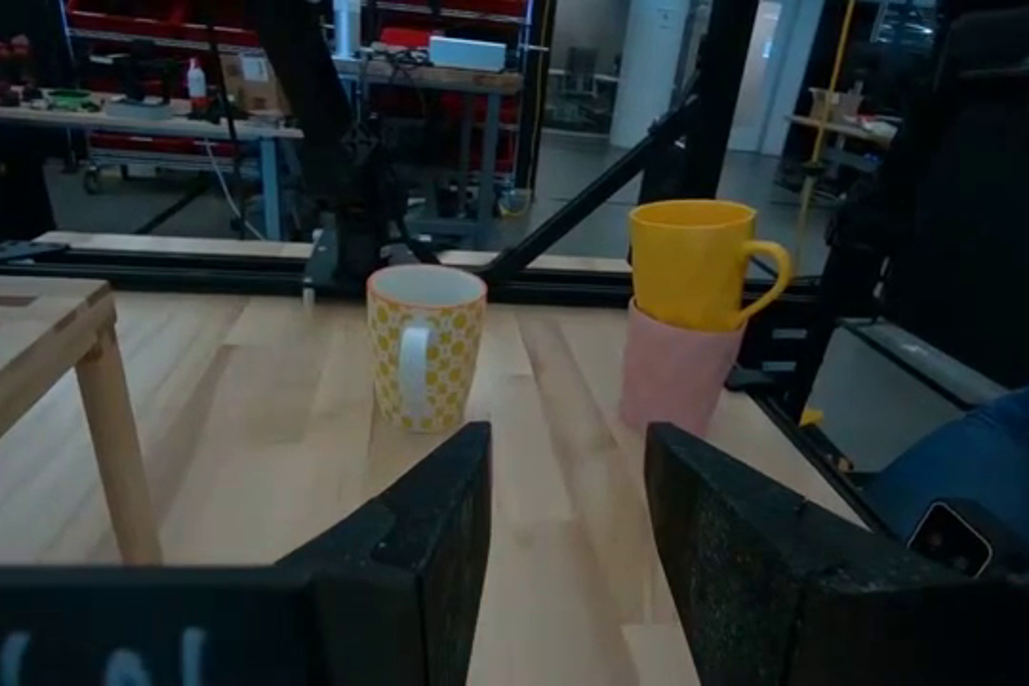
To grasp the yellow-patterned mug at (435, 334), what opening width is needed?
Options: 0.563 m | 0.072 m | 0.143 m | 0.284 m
0.072 m
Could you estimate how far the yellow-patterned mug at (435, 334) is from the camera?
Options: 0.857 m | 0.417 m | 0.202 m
0.417 m
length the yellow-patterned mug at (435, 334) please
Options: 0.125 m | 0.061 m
0.125 m
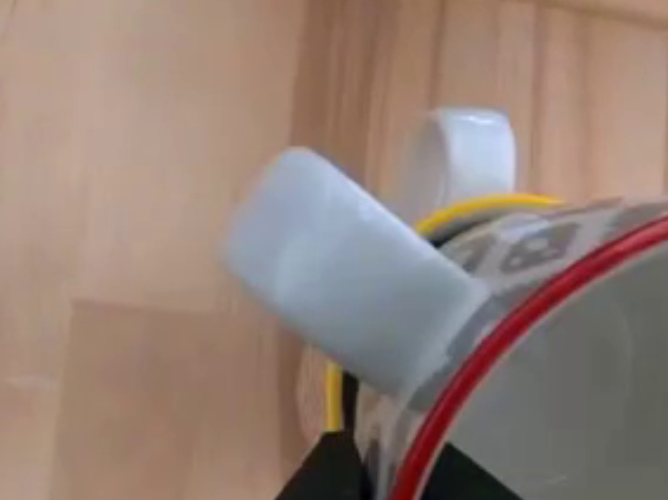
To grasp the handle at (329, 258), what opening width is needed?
0.016 m
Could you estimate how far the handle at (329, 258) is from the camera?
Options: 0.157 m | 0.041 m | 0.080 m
0.080 m
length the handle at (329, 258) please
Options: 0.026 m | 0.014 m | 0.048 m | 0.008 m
0.026 m
